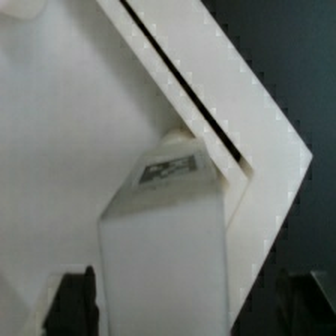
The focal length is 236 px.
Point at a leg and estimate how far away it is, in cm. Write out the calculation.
Location: (168, 225)
Opposite edges: (101, 239), (224, 233)
Apparent size = √((224 − 101)² + (239 − 233)²) = 123 px
True size ≈ 3.0 cm
Distance from the camera = focal length × true size ÷ apparent size = 236 × 3.0 ÷ 123 = 5.8 cm
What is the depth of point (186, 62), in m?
0.115
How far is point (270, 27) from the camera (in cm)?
13.7
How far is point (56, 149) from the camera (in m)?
0.151
